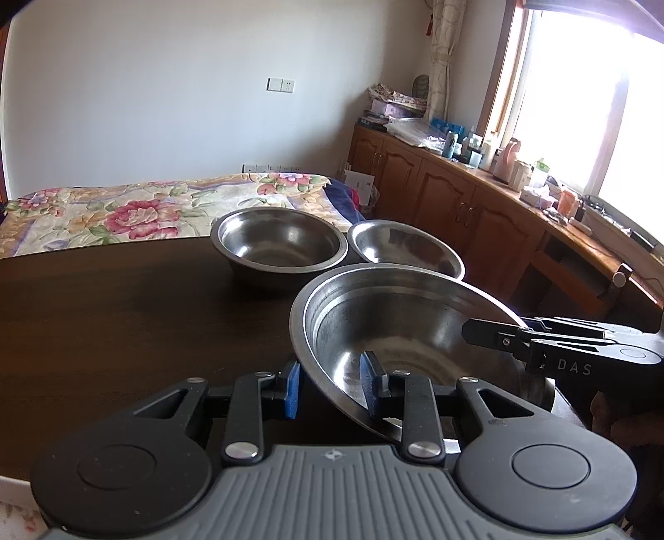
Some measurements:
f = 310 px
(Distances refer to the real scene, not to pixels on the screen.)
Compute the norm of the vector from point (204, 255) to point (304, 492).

11.9 inches

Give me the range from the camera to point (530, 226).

40.2 inches

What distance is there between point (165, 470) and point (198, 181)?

50.9 inches

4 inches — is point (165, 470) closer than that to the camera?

yes

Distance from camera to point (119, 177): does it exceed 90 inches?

no

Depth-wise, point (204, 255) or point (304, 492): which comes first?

point (304, 492)

